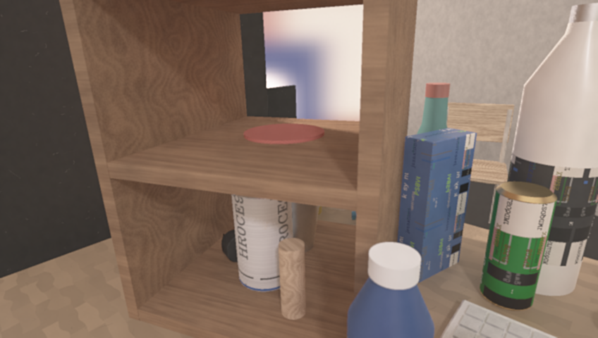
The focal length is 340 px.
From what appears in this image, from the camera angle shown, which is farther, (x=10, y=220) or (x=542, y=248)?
(x=10, y=220)

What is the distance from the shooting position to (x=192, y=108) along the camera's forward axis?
1.383 feet

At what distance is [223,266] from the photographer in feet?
1.442

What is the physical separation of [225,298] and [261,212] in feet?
0.369

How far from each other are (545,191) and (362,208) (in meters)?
0.230

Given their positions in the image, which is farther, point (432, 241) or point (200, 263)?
point (200, 263)

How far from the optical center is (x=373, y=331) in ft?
0.655

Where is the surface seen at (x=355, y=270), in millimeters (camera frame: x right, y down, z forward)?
(42, 76, 254)

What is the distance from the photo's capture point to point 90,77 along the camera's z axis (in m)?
0.293

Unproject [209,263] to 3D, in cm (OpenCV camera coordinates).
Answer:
(-11.7, 12.3, 44.8)

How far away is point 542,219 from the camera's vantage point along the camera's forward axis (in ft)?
1.094

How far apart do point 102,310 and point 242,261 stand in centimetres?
17.0

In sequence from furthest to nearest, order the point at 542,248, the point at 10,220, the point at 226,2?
the point at 10,220
the point at 226,2
the point at 542,248

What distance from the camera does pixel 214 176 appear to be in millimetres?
276

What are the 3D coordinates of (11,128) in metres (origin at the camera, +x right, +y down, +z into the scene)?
(-0.409, -0.058, 0.487)

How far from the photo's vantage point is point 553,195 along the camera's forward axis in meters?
0.336

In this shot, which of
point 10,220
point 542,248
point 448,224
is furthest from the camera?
point 10,220

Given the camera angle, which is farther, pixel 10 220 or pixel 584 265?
pixel 10 220

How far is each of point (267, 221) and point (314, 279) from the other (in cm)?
10.6

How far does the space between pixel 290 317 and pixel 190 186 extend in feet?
0.560

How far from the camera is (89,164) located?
0.571 metres

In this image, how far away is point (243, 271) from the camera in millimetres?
387

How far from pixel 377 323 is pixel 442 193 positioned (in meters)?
0.242
